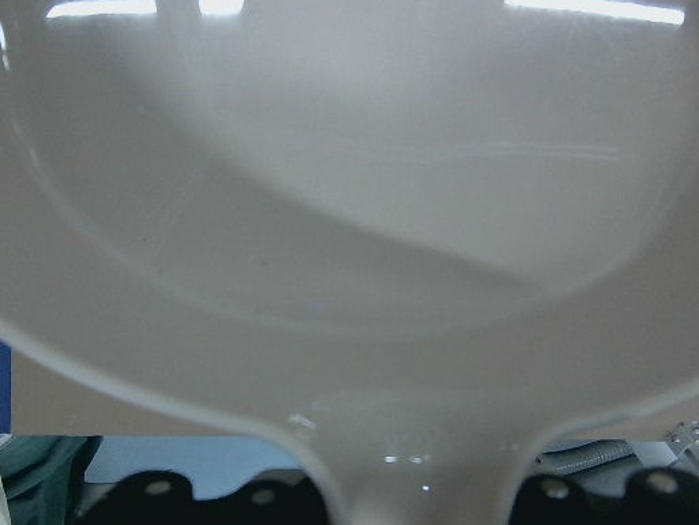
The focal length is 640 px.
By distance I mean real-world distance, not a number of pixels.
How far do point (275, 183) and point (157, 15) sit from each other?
0.056 m

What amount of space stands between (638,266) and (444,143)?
0.066 metres

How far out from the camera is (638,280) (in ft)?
0.573

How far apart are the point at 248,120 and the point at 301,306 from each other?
58mm

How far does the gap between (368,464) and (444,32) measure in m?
0.124

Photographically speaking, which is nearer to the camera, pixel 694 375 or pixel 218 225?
pixel 694 375

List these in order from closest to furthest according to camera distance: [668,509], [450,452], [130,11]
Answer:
[668,509]
[450,452]
[130,11]

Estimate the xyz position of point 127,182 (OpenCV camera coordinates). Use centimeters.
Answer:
(-6.2, -2.3, 18.1)

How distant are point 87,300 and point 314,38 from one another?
0.095 metres

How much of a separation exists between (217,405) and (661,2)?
16.3 cm

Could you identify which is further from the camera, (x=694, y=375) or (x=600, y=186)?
(x=600, y=186)

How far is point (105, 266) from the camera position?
0.167m

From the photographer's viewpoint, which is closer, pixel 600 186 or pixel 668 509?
pixel 668 509

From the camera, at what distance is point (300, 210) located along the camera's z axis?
0.189 meters

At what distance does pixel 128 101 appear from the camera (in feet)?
0.602

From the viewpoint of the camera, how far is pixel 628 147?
0.188 metres

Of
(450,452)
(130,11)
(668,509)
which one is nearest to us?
(668,509)

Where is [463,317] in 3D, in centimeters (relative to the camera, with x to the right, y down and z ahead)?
(3.2, 1.5, 17.5)

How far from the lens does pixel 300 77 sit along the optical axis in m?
0.186

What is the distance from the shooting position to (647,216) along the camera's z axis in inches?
7.29

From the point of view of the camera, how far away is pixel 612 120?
0.619 feet

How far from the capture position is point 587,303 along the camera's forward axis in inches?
6.86

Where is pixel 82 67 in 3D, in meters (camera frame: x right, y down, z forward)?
(-0.074, -0.054, 0.179)
